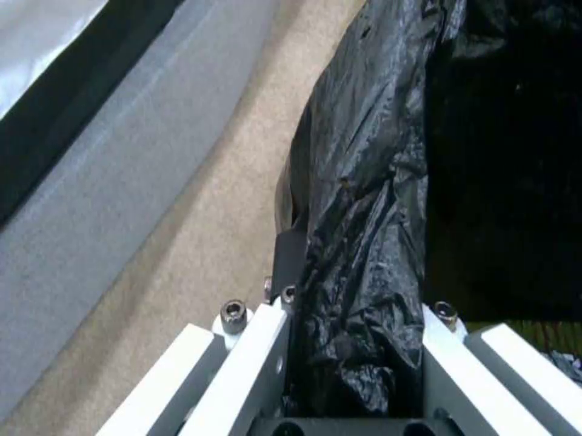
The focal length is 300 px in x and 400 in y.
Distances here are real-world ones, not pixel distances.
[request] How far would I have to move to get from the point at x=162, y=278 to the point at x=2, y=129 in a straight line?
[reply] Approximately 26.2 centimetres.
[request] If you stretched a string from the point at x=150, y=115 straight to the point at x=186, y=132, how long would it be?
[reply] Approximately 8.0 centimetres.
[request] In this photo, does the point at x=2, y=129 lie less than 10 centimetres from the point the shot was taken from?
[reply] No.
